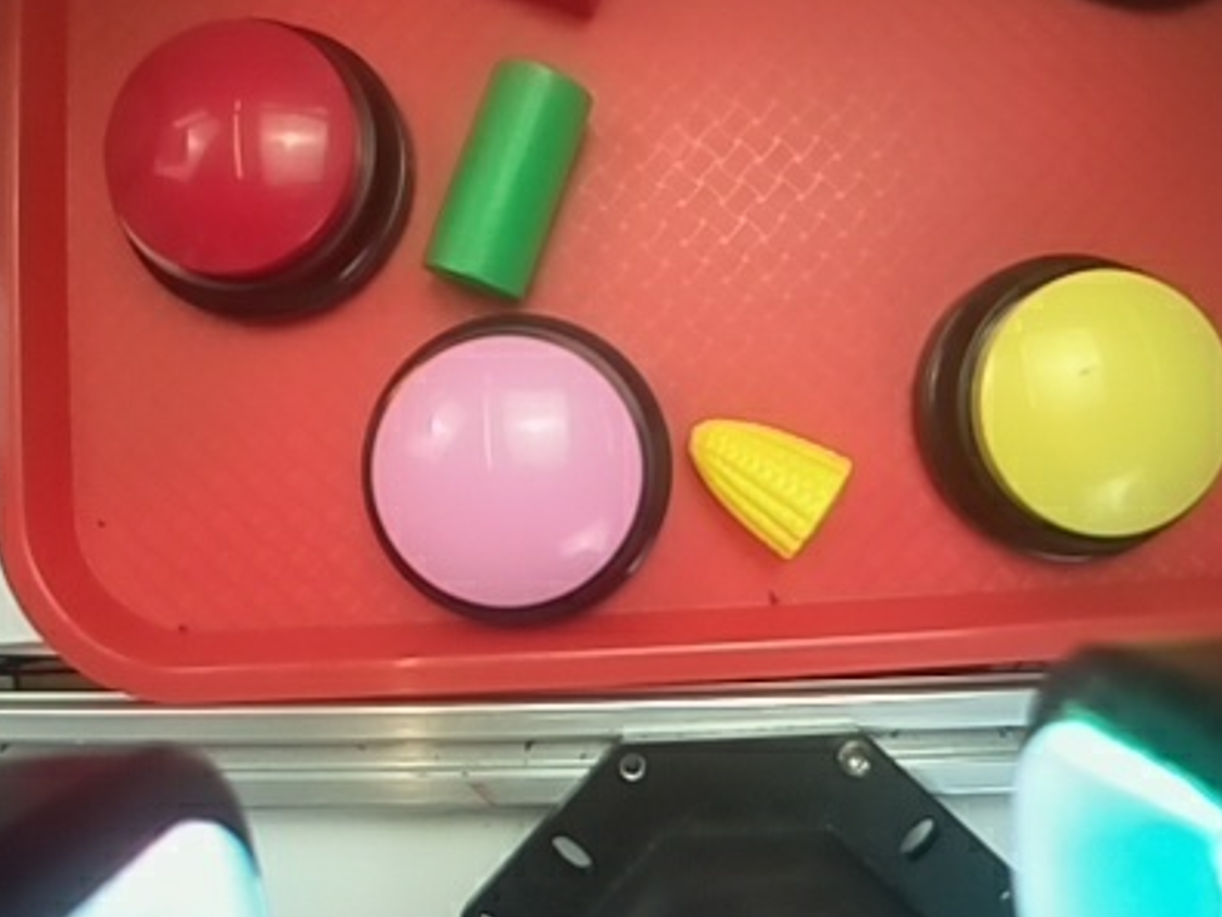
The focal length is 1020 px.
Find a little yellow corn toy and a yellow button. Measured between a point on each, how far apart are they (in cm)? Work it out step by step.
Little yellow corn toy: pixel (773, 489), depth ≈ 29.5 cm
Yellow button: pixel (1109, 402), depth ≈ 27.8 cm
Gap across the image ≈ 9.4 cm
Depth gap = 29.5 - 27.8 = 1.7 cm
Distance = √(gap across the image² + depth gap²) = √(9.4² + 1.7²) = 9.6 cm
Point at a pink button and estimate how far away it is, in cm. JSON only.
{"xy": [513, 461], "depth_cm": 27.2}
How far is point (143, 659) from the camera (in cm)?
30.2
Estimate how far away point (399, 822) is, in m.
0.313
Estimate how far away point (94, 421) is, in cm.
31.9
